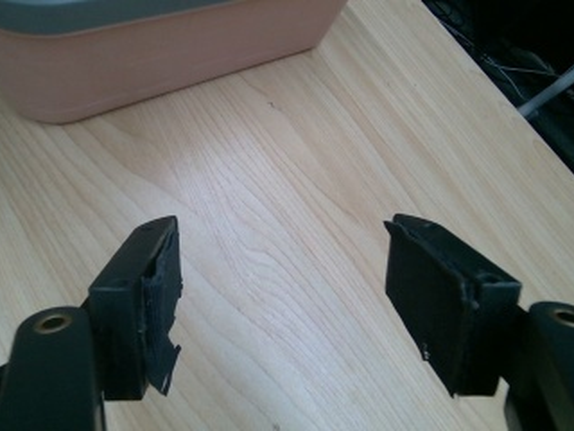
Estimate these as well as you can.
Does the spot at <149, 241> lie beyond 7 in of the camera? no
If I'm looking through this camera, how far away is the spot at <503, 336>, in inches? roughly 2.9 in
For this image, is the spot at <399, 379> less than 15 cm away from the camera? no
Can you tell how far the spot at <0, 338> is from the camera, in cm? roughly 16.6 cm
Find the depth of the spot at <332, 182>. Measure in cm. roughly 27.7 cm
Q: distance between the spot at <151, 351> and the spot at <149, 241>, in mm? roughly 24 mm
